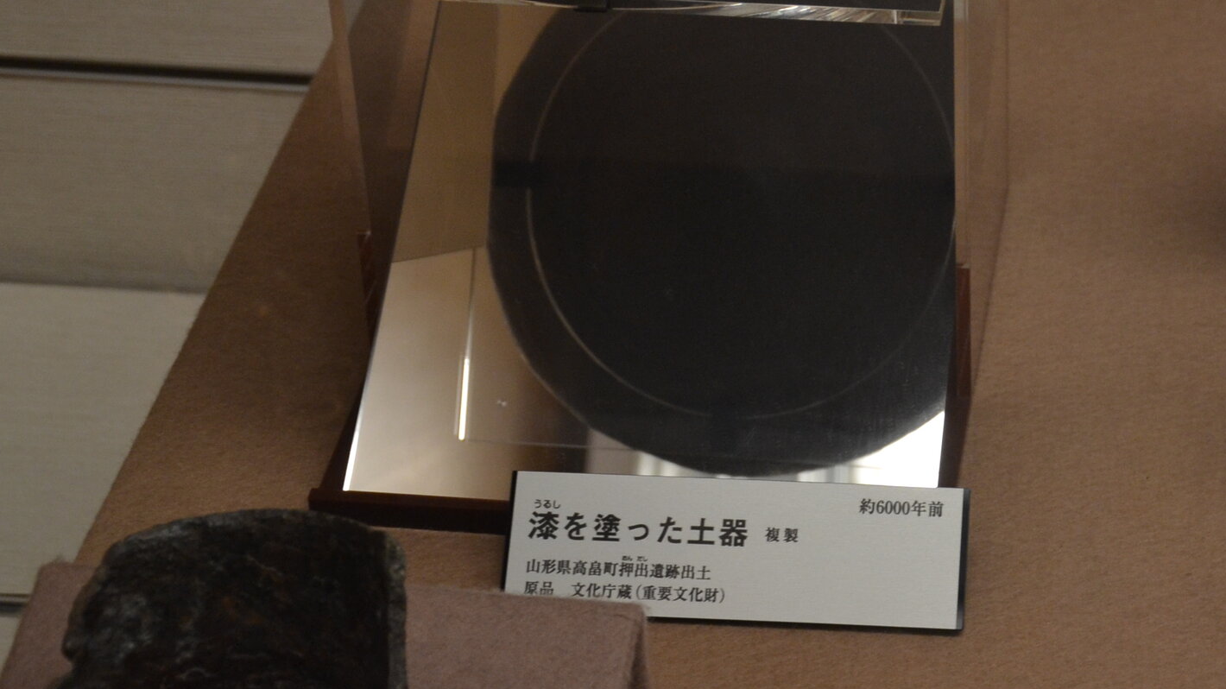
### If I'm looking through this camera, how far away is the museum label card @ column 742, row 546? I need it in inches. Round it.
Around 31 inches.

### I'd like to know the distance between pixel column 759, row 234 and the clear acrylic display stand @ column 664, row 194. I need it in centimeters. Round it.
Around 3 centimeters.

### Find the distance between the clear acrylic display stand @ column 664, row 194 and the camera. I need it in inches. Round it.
Around 34 inches.

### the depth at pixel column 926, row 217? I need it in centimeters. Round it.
Around 86 centimeters.

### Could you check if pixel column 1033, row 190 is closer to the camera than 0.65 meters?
No.

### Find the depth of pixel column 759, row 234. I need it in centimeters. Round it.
Around 86 centimeters.

